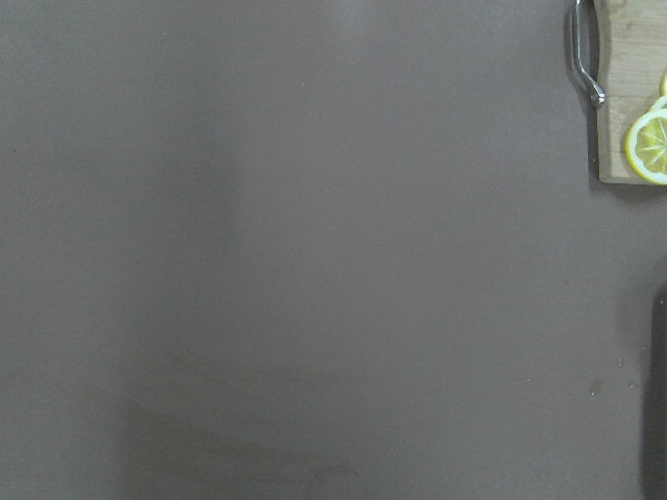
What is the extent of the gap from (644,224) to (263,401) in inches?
12.75

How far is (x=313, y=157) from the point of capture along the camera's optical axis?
37.6 cm

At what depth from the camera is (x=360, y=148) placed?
37.8cm

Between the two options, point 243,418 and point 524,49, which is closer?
point 243,418

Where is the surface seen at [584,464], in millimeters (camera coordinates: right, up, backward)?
(185, -157, -358)

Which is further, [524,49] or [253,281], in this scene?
[524,49]

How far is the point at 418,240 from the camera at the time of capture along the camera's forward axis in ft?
1.221

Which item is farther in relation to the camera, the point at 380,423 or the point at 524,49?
the point at 524,49

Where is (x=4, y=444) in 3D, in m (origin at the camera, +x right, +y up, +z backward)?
(-0.237, -0.138, -0.346)

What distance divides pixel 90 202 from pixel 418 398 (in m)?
0.287

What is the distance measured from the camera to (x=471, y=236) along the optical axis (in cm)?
37.4

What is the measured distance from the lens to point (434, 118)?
0.383 m

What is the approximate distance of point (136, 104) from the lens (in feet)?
1.234

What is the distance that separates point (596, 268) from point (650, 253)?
0.045 metres

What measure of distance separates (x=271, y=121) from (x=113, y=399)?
9.40 inches

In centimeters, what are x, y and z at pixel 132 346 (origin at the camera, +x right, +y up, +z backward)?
(-14.8, -6.9, -35.6)

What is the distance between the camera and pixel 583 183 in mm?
381

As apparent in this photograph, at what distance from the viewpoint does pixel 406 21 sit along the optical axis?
0.391m

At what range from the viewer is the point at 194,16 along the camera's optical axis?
38.5 cm

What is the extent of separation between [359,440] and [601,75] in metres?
0.337

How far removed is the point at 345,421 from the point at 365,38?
0.978ft
